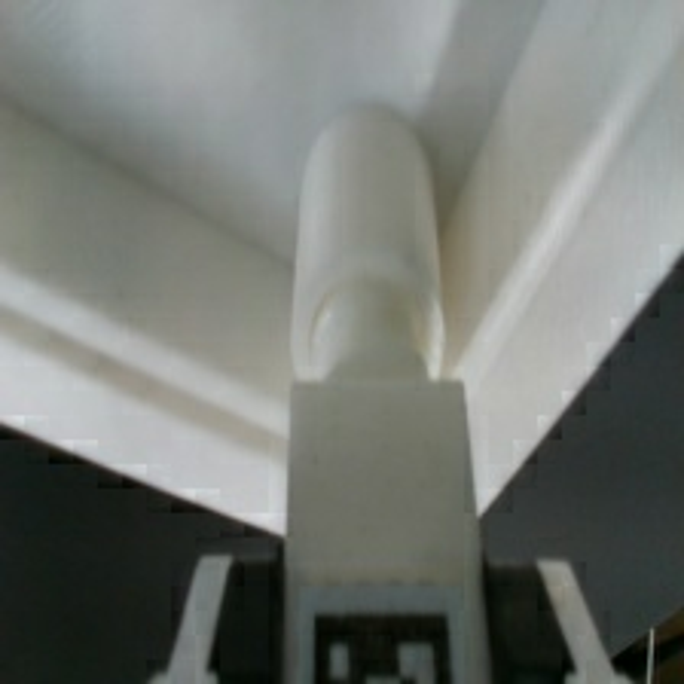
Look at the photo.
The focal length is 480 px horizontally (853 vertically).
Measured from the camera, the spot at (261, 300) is 0.109 meters away.
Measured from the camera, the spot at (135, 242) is 0.101 meters away.
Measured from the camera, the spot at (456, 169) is 0.107 meters away.
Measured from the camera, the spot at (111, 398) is 0.106 meters away.
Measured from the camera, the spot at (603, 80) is 0.074 meters away.
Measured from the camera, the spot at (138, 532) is 0.182 meters away.
